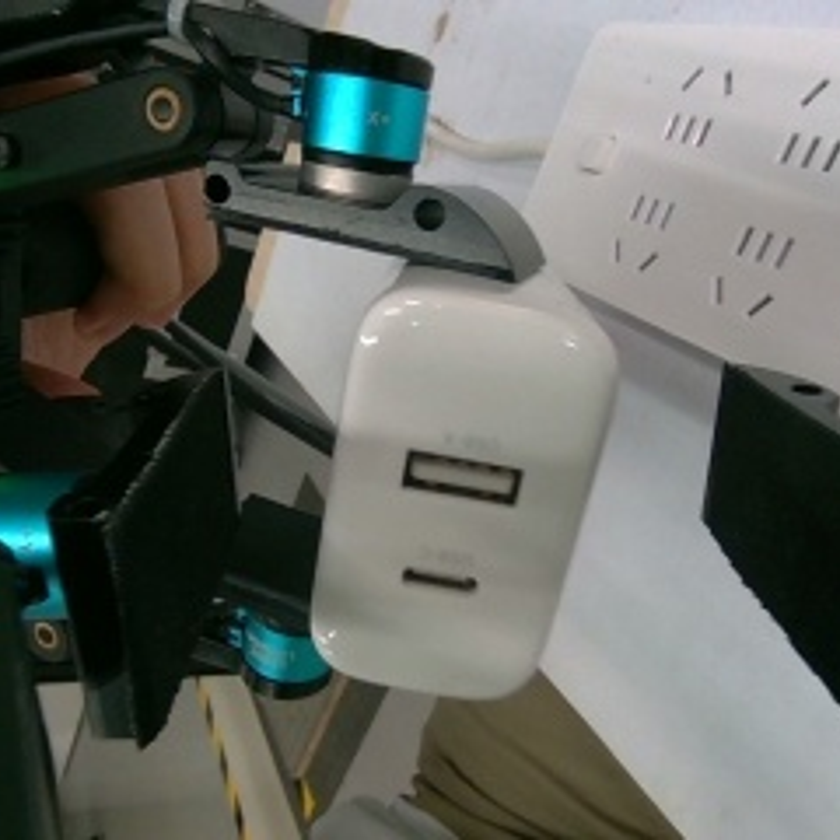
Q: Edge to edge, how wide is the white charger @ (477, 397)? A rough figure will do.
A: 2 cm
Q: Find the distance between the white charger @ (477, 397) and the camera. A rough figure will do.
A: 7 cm
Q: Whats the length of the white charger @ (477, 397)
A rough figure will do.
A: 4 cm
